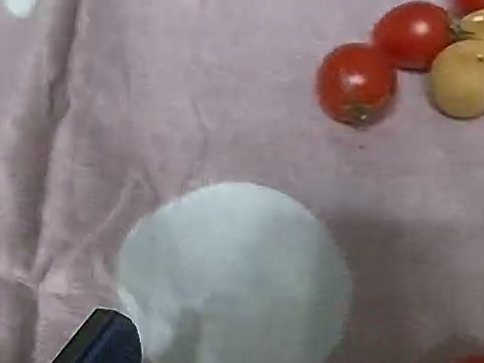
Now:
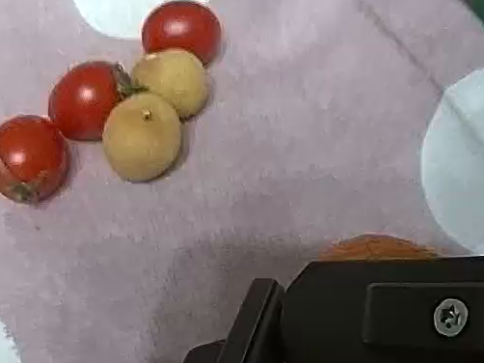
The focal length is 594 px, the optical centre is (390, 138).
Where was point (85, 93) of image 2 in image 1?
[419, 27]
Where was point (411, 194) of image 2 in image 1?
out of view
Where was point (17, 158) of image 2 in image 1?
[356, 80]
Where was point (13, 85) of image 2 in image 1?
[322, 12]
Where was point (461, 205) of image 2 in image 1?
out of view
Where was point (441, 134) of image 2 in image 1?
out of view
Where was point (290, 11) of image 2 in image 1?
out of view
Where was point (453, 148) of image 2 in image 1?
out of view
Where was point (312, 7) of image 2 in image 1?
out of view
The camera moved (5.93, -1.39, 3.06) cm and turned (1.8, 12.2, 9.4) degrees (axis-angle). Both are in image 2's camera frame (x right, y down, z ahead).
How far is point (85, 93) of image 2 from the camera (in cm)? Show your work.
Same point in image 1: (419, 27)
Lens distortion: too large to triangulate
Estimated depth ≈ 17.4 cm
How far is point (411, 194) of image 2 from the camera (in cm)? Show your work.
Same point in image 1: out of view, so can't triangulate
Estimated depth ≈ 18.8 cm
